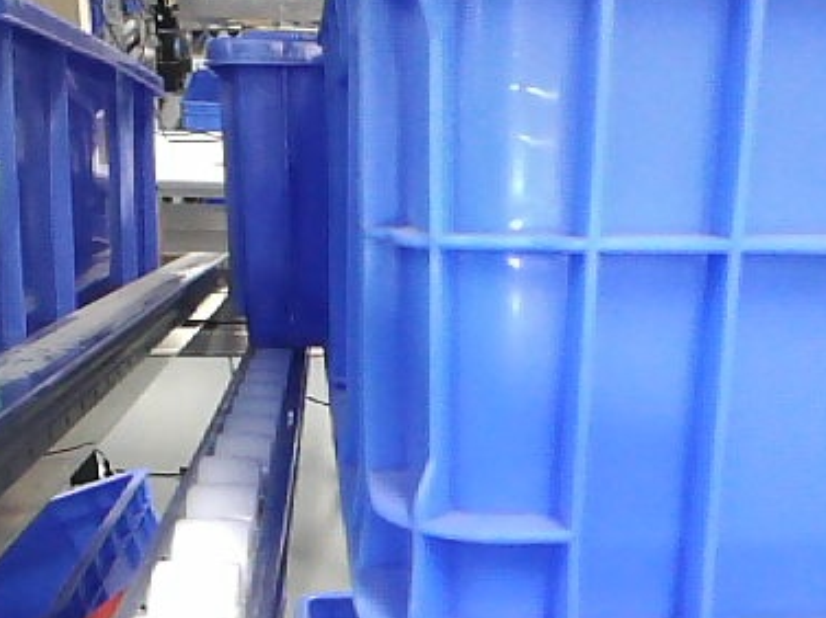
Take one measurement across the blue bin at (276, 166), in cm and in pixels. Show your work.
Real size ≈ 18.3 cm
Edge pixels: (262, 34), (296, 346)
Size in the image = √((296 - 262)² + (346 - 34)²) = 314 px
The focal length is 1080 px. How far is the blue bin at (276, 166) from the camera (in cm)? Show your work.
Distance = focal length · real size / size in the image = 1080 · 18.3 / 314 = 62.9 cm
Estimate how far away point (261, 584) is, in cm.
31.3
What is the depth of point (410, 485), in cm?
23.7
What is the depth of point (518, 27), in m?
0.200
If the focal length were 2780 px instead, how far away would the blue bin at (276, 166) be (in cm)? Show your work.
Distance = focal length · real size / size in the image = 2780 · 18.3 / 314 = 162.0 cm
